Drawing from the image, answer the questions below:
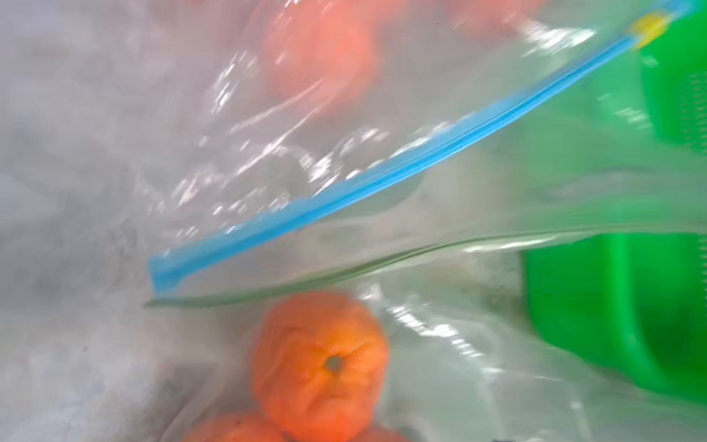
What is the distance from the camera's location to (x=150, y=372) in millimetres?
200

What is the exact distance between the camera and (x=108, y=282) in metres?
0.20

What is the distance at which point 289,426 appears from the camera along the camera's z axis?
17.3cm

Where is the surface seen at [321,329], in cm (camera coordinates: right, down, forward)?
(-1.5, 4.6, 17.9)

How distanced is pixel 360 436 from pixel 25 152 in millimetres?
214

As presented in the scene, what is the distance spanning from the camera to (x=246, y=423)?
0.581ft

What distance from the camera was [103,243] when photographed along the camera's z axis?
0.20 meters

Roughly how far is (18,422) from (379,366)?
17.0 cm

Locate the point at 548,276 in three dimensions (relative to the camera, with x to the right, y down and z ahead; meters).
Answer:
(0.132, 0.036, 0.281)

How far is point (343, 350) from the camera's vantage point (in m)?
0.18

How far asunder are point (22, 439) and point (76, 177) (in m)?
0.12

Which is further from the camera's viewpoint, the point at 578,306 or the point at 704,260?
the point at 704,260

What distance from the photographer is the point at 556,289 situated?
10.76 inches

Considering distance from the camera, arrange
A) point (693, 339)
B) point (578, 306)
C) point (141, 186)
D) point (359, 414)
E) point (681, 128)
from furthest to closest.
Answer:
point (681, 128), point (693, 339), point (578, 306), point (141, 186), point (359, 414)

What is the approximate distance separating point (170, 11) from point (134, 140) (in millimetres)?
79

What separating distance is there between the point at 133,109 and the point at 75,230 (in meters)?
0.07

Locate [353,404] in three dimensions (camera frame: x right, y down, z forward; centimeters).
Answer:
(0.0, 7.6, 17.6)

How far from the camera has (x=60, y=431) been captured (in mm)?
181

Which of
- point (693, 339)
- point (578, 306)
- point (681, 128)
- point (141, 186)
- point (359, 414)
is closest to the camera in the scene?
point (359, 414)

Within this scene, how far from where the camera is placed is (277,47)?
244 mm

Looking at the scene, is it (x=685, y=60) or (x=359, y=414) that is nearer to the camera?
(x=359, y=414)

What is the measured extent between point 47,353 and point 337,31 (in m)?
0.22
